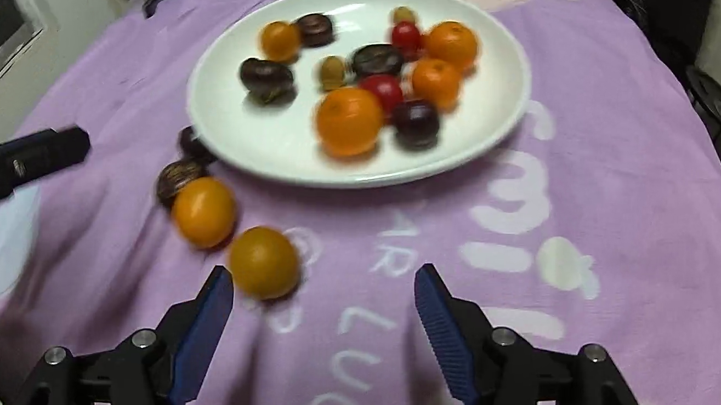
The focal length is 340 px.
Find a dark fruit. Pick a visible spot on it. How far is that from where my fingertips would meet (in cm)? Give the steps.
Where the fingertips would meet: pixel (329, 277), depth ≈ 12.9 cm
Dark fruit: pixel (417, 119), depth ≈ 19.0 cm
Ahead = object depth - fingertip depth = 19.0 - 12.9 = 6.1 cm
Right of the fingertips ≈ 5.2 cm
Down from the fingertips ≈ -7.5 cm
Distance = √(ahead² + right² + down²) = √(6.1² + 5.2² + (-7.5)²) = 11.0 cm
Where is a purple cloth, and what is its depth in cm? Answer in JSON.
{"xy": [603, 226], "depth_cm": 15.3}
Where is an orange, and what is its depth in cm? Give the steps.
Position in the image: (350, 117)
Opposite edges: (339, 89), (361, 154)
Span in pixels = √((361 - 339)² + (154 - 89)²) = 69 px
Actual span ≈ 4.0 cm
Depth = focal length · actual span / span in pixels = 340 · 4.0 / 69 = 19.7 cm
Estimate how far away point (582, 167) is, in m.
0.18
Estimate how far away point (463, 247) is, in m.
0.17
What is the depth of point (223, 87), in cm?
26.2
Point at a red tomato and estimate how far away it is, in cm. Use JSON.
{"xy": [384, 87], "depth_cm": 20.7}
